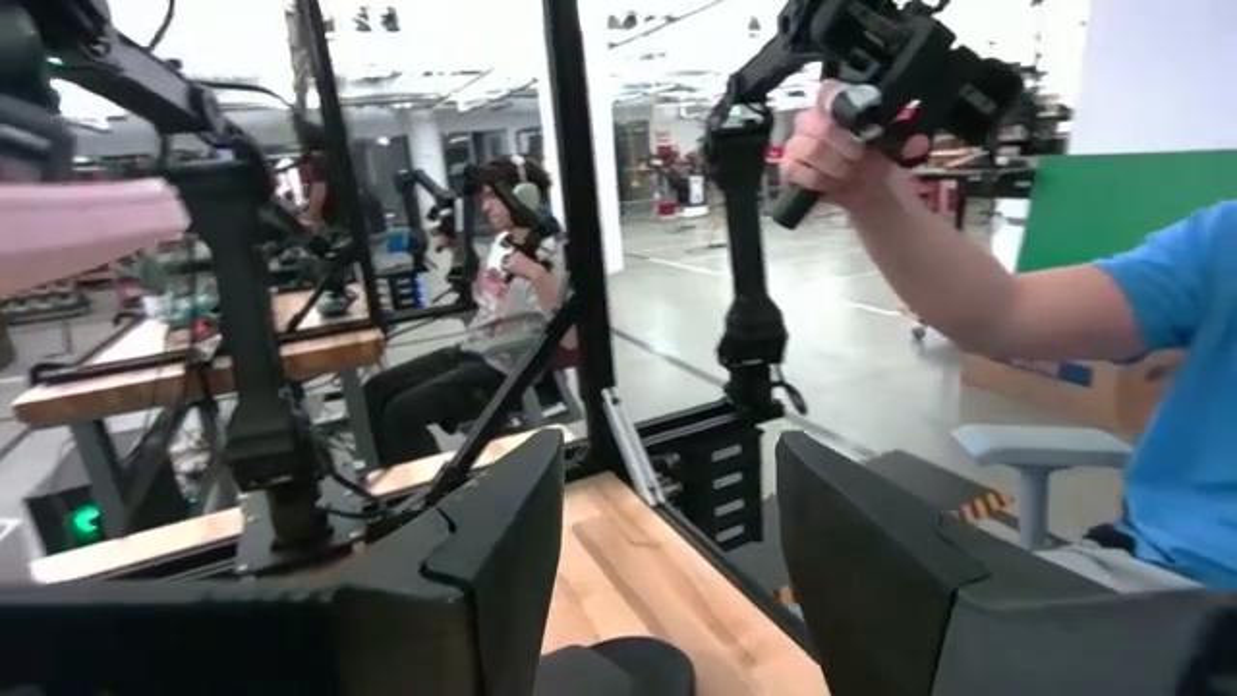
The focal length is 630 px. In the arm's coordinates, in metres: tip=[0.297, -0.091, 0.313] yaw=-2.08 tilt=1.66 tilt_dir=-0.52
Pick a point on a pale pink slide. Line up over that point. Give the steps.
Pale pink slide: pixel (74, 225)
Where the gripper would land: below the picture
Gap right in the picture: about -0.246 m
Gap up in the picture: about 0.175 m
Picture right, in the arm's axes = (cos(yaw), sin(yaw)) = (cos(-2.08), sin(-2.08)) = (-0.487, -0.873)
Picture up, in the arm's axes = (-sin(yaw), cos(yaw)) = (0.873, -0.487)
Move = gap right * picture right + gap up * picture up = -0.246 * (-0.487, -0.873) + 0.175 * (0.873, -0.487) = (0.273, 0.130) m
Goal = tip + move = (0.297, -0.091) + (0.273, 0.130) = (0.570, 0.039) m
Length of the move = sqrt(0.273^2 + 0.130^2) = 0.302 m
Lined up to begin with (within 0.02 m)? 0.302 >= 0.02, so no
